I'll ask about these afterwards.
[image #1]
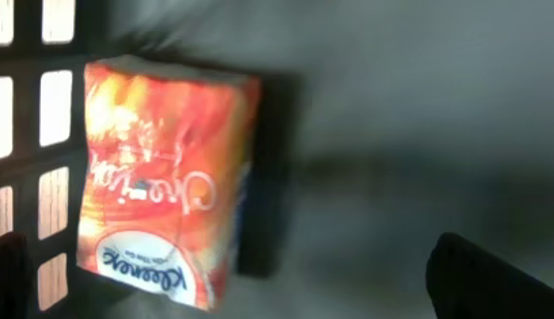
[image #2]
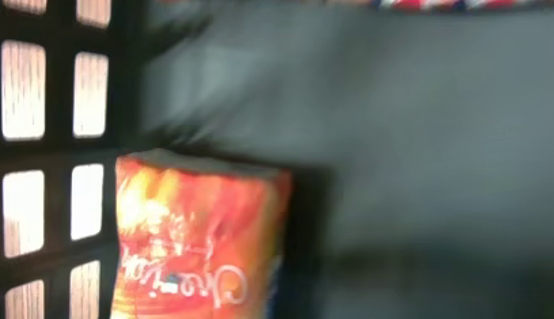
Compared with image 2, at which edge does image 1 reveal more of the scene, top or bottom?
bottom
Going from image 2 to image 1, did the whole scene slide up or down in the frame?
up
